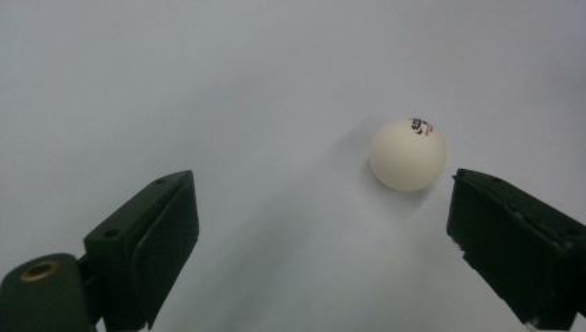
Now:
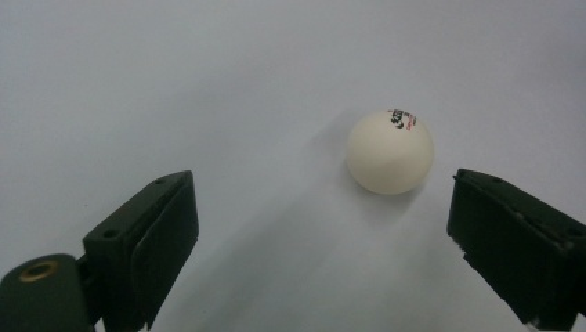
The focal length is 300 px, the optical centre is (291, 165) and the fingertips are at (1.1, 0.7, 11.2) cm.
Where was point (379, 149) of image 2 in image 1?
[401, 151]
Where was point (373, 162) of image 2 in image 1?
[395, 163]
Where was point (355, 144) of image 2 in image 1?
[378, 148]
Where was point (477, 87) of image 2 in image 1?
[484, 101]
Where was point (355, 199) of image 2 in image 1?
[373, 197]
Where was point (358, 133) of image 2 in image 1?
[381, 138]
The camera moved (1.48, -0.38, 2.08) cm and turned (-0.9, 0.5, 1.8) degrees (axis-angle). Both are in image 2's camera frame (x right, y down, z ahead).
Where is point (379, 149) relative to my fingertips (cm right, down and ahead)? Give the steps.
Match in image 1: (401, 151)
Lens distortion: small
With the camera's turn undone = (401, 151) rotated by (0.9, -0.5, -1.8) degrees = (398, 143)
Parallax in x = 398 − 379 = 19 px
Pixels from centre = 398 − 291 = 107 px
Depth = (focal length × move right − pixels from centre × move ahead) / parallax = (300 × 1.48 − 107 × 2.08) / 19 = (444 − 222.56) / 19 = 221.44 / 19 = 11.7 cm
Right of the camera = (x − centre x) × depth / focal length = (379 − 291) × 11.7 / 300 = 3.4 cm
Down from the camera = (y − centre y) × depth / focal length = (149 − 165) × 11.7 / 300 = -0.6 cm
From the fingertips = (right, down, depth) − fingertips = (3.4, -0.6, 11.7) − (1.1, 0.7, 11.2) = (2.3, -1.3, 0.5) cm
Between the fingers? maybe
